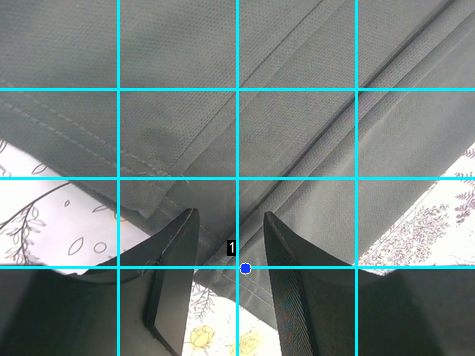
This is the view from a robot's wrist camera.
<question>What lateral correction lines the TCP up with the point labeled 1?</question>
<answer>In the left-right direction, the point labeled 1 is displaced from the claw by 0.4 in right.</answer>
